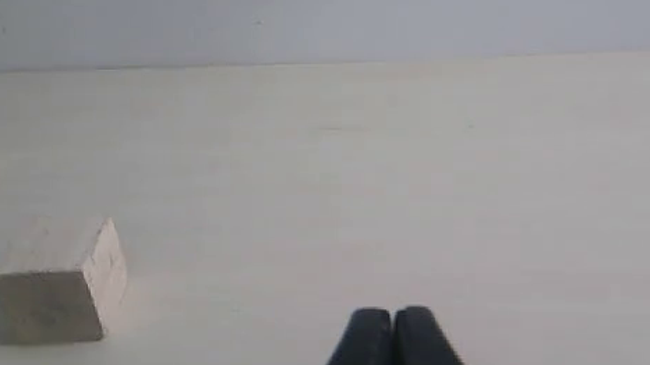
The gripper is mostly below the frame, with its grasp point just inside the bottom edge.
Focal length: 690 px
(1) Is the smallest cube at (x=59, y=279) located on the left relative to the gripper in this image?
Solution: yep
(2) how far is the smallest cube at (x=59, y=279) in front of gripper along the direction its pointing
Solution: 217 millimetres
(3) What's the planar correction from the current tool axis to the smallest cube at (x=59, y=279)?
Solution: 167 millimetres to the left and 106 millimetres down
